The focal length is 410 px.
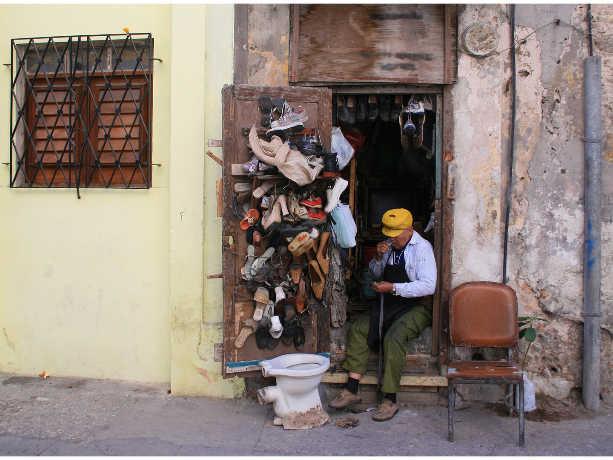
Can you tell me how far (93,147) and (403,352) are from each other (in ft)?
10.8

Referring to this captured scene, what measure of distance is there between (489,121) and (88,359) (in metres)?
4.13

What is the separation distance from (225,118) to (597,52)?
2.97 metres

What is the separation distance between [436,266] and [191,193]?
2.16 m

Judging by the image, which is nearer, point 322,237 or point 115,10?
point 322,237

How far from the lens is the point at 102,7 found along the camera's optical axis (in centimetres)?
372

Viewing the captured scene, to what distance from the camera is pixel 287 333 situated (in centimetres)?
315

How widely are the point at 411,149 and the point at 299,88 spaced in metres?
1.58

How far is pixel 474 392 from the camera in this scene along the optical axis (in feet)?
11.1

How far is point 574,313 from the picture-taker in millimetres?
3284

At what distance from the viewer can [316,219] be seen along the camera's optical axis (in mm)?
3051

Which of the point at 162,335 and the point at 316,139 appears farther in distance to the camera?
the point at 162,335

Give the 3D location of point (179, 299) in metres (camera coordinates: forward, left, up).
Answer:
(3.53, 1.10, -0.60)

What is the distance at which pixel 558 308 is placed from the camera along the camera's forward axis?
3296mm

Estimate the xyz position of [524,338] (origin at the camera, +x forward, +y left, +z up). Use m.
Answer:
(3.28, -1.75, -0.87)

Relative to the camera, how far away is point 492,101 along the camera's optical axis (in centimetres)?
328

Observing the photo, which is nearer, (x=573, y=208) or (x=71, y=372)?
(x=573, y=208)

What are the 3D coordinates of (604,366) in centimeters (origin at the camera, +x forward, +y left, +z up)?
(330, -241, -110)

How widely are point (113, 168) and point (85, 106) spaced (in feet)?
2.13

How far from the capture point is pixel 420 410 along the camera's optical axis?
10.8ft

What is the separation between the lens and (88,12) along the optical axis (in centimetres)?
373
